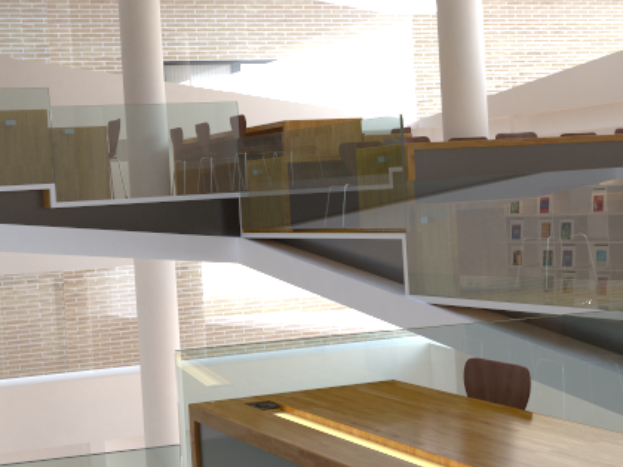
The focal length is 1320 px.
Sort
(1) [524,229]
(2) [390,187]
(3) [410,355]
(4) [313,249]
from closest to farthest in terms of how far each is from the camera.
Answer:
(3) [410,355]
(1) [524,229]
(2) [390,187]
(4) [313,249]

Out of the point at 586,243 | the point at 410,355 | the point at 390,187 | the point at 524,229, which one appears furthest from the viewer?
the point at 390,187

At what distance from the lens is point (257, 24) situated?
16236 millimetres

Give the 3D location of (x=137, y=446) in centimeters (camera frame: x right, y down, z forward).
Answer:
(-211, 258, 1582)

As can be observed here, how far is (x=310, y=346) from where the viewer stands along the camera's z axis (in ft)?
14.9

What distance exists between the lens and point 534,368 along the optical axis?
4.84 metres

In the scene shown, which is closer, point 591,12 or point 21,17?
point 591,12

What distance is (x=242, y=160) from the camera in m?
11.0

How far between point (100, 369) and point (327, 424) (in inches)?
468

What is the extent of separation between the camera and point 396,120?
8.89 m

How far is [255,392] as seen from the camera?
4.48m

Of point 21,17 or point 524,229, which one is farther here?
point 21,17

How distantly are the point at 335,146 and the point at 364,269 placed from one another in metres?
0.96

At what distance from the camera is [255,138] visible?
35.4 feet

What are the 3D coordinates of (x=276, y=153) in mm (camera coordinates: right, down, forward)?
(-279, -638, 10477)

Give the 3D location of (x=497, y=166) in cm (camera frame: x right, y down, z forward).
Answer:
(129, -46, 919)

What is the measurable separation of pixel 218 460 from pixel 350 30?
13.1 meters

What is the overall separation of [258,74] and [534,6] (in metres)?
3.58

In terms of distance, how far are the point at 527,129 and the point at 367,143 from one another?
6036 millimetres

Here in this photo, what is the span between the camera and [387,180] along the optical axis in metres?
9.04

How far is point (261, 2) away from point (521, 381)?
12654 millimetres

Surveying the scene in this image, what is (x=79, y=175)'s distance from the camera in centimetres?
1056
